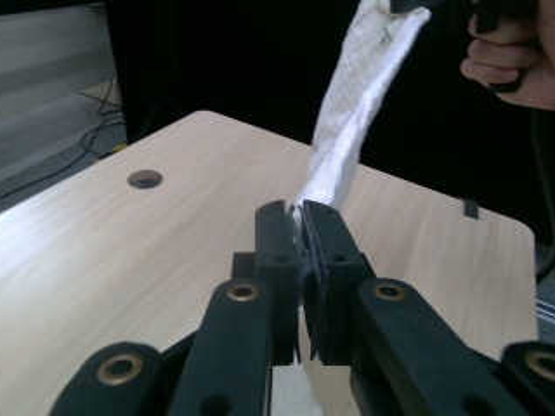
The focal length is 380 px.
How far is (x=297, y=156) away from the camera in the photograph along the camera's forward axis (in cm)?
63.9

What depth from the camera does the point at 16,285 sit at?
0.370 m

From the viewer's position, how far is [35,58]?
139.8cm

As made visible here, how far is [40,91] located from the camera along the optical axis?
4.823 feet

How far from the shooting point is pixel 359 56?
0.867ft

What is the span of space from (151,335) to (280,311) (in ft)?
1.018

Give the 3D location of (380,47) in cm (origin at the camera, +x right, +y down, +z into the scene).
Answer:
(7.0, -10.9, 26.0)

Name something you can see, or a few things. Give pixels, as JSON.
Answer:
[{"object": "cloth", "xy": [363, 94]}]

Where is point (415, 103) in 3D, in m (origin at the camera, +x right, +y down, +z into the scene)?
(0.390, -0.298, 1.089)

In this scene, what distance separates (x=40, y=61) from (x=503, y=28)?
1634 millimetres

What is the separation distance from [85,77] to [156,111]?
20.52 inches

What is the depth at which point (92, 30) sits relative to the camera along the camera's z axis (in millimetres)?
1561

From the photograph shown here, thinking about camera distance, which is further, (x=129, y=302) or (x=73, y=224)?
(x=73, y=224)

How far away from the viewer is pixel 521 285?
0.465 m

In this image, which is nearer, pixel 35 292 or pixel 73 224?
pixel 35 292

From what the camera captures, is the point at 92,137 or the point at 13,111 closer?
the point at 13,111

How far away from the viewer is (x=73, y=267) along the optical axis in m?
0.396

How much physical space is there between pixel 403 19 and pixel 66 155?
72.52 inches
